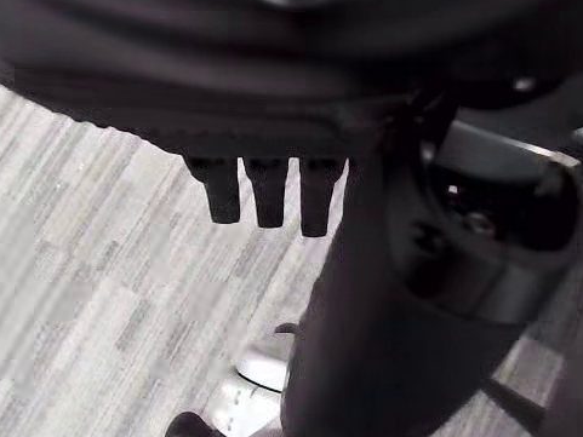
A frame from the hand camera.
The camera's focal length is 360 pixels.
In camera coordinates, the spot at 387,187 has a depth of 0.061 m.
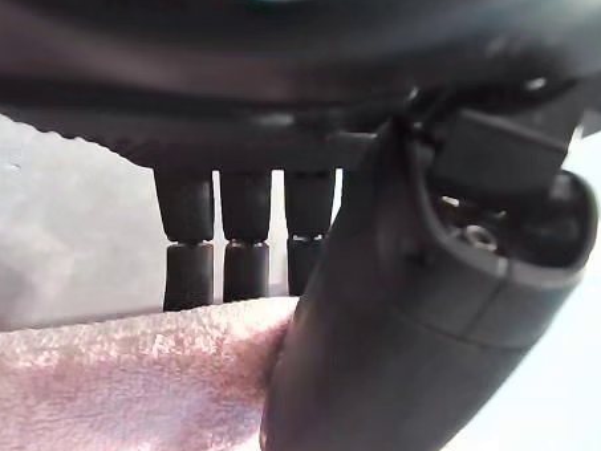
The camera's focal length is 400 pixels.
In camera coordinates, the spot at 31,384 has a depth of 0.105 m.
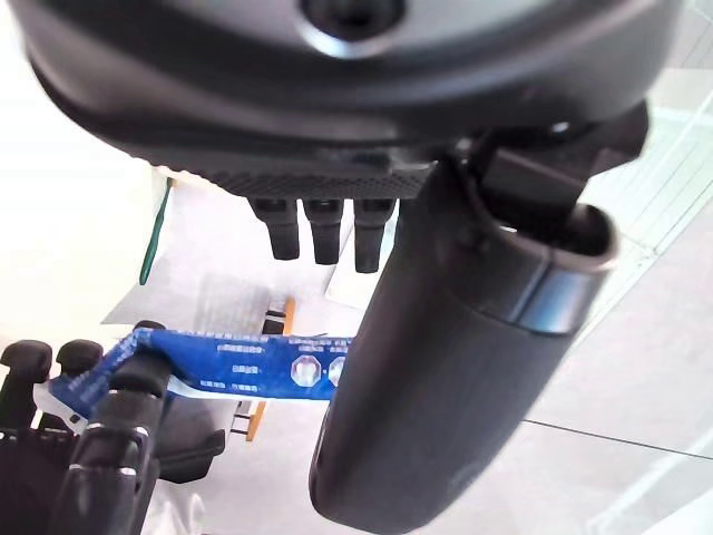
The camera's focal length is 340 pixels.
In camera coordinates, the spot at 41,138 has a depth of 0.348 m.
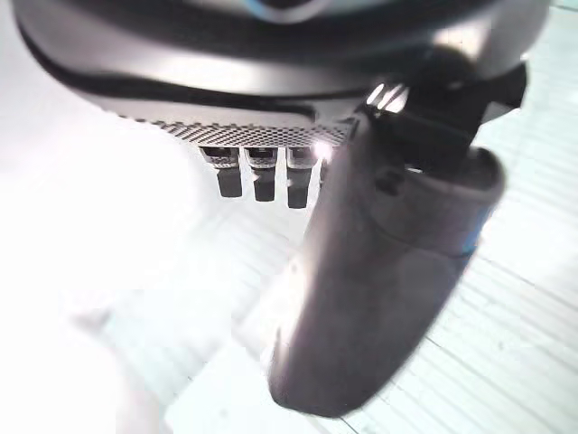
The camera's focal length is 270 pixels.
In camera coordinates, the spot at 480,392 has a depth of 1.040 m.
